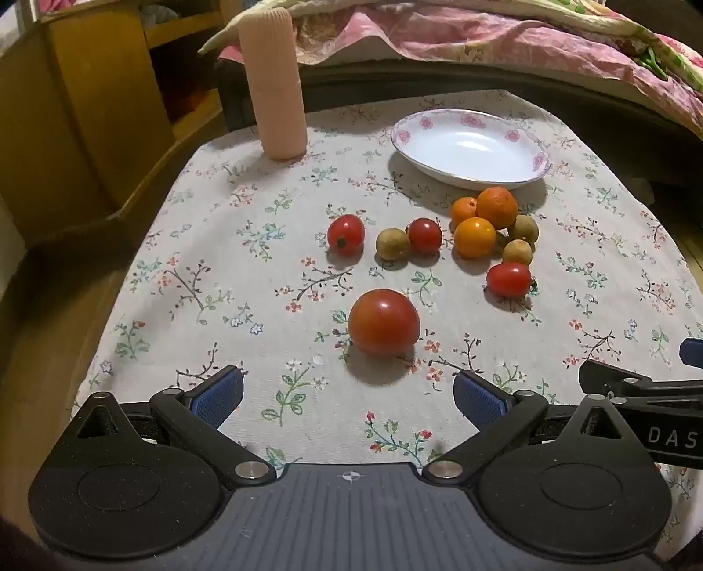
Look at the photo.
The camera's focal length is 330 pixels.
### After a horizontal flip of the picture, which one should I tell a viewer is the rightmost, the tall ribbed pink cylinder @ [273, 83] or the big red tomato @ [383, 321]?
the tall ribbed pink cylinder

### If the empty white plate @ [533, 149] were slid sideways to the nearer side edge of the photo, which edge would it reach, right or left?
right

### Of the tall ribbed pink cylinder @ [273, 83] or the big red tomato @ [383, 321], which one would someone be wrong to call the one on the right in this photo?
the tall ribbed pink cylinder

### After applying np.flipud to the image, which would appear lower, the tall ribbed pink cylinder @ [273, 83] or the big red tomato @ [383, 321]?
the tall ribbed pink cylinder

